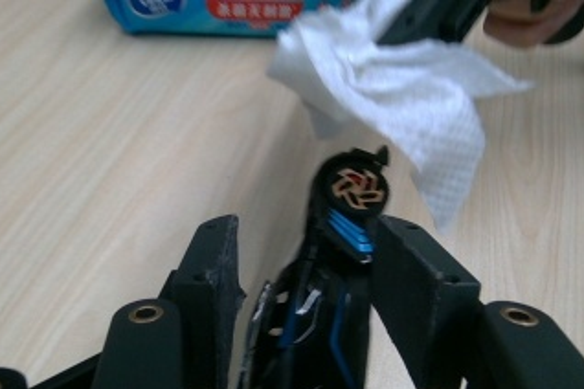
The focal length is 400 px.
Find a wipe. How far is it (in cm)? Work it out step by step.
Pixel: (404, 87)
Edge pixels: (290, 26), (482, 155)
Span in the image = √((482 - 290)² + (155 - 26)²) = 231 px
Actual span ≈ 6.4 cm
Distance from the camera = focal length · actual span / span in the image = 400 · 6.4 / 231 = 11.1 cm
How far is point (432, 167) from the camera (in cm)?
11.0
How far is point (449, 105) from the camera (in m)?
0.104
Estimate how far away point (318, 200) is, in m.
0.119
